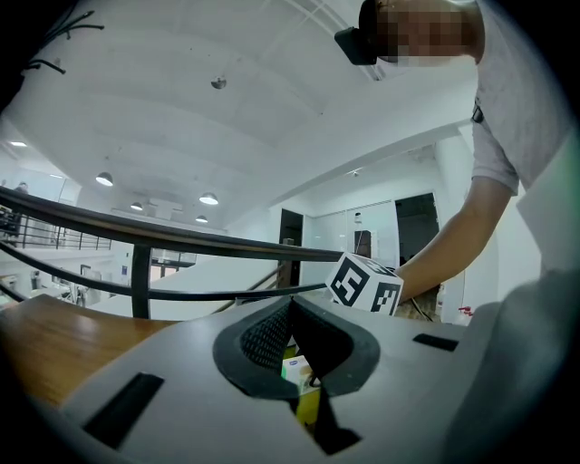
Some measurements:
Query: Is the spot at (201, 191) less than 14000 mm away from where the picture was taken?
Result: yes
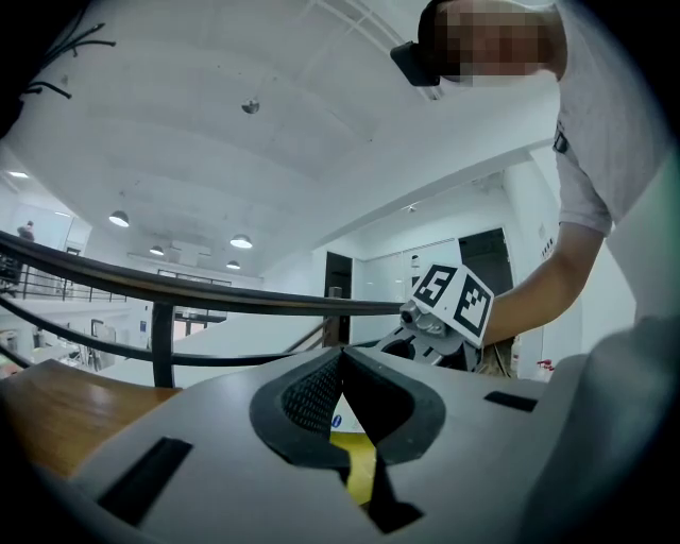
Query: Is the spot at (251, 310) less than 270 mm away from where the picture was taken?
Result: no
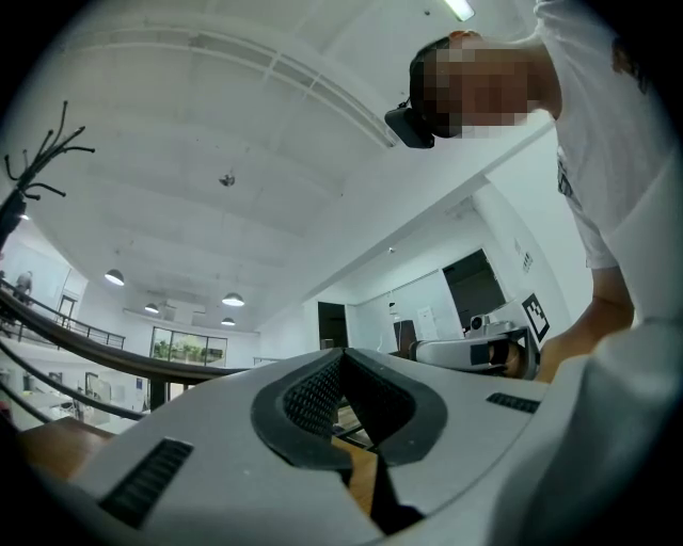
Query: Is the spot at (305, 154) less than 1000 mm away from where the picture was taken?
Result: no
